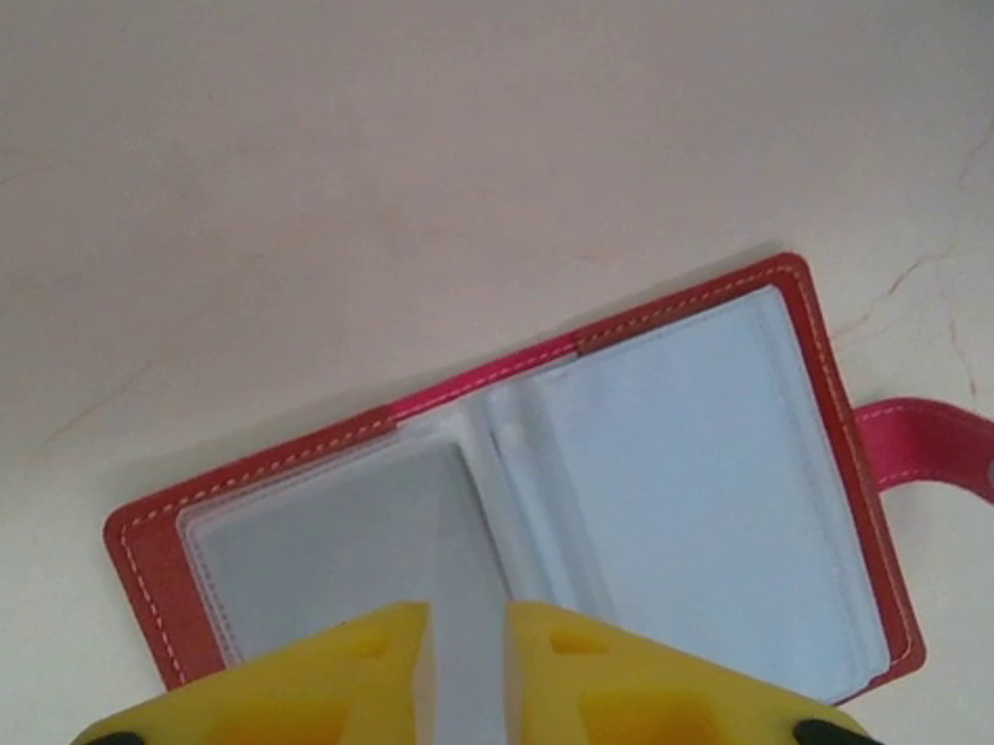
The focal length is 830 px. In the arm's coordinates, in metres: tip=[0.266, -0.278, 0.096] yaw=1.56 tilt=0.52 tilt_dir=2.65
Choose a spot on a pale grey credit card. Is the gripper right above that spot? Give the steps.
Pale grey credit card: at (469, 568)
Spot straight below the gripper: (370, 511)
Error right in the picture ~ 0.021 m
Error up in the picture ~ -0.014 m
Picture right, in the arm's axes = (cos(yaw), sin(yaw)) = (cos(1.56), sin(1.56)) = (0.011, 1.000)
Picture up, in the arm's axes = (-sin(yaw), cos(yaw)) = (-1.000, 0.011)
Move = error right * picture right + error up * picture up = 0.021 * (0.011, 1.000) + (-0.014) * (-1.000, 0.011) = (0.014, 0.021) m
New position = tip + move = (0.266, -0.278) + (0.014, 0.021) = (0.280, -0.257) m
Length of the move = sqrt(0.014**2 + 0.021**2) = 0.025 m
Lined up (within 0.02 m)? 0.025 >= 0.02, so no
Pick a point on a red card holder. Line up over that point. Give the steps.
Red card holder: at (664, 337)
Spot straight below the gripper: (370, 511)
Error right in the picture ~ 0.066 m
Error up in the picture ~ 0.035 m
Picture right, in the arm's axes = (cos(yaw), sin(yaw)) = (cos(1.56), sin(1.56)) = (0.011, 1.000)
Picture up, in the arm's axes = (-sin(yaw), cos(yaw)) = (-1.000, 0.011)
Move = error right * picture right + error up * picture up = 0.066 * (0.011, 1.000) + 0.035 * (-1.000, 0.011) = (-0.034, 0.066) m
New position = tip + move = (0.266, -0.278) + (-0.034, 0.066) = (0.232, -0.212) m
Length of the move = sqrt((-0.034)**2 + 0.066**2) = 0.074 m
Already lined up (within 0.02 m)? 0.074 >= 0.02, so no
